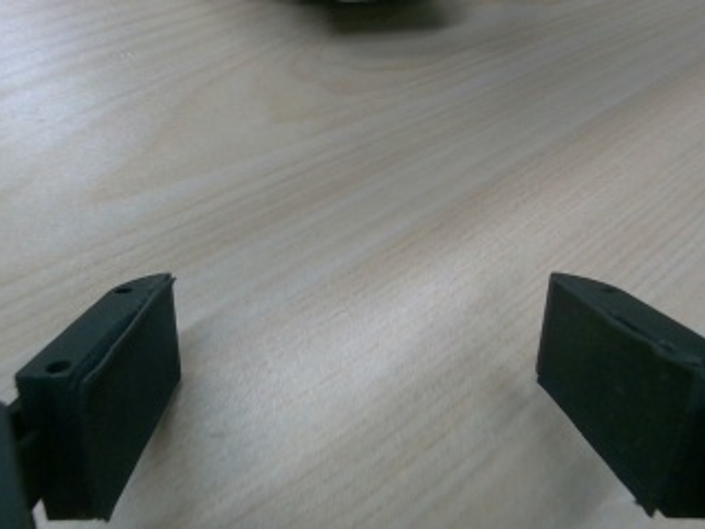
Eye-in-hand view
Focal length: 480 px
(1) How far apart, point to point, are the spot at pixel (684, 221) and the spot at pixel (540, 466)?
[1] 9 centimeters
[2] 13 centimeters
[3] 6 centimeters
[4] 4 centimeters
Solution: 1
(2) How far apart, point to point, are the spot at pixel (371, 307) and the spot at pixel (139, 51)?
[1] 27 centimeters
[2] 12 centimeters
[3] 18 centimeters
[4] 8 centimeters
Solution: 2
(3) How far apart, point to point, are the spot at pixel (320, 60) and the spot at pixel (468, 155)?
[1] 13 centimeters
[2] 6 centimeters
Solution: 2
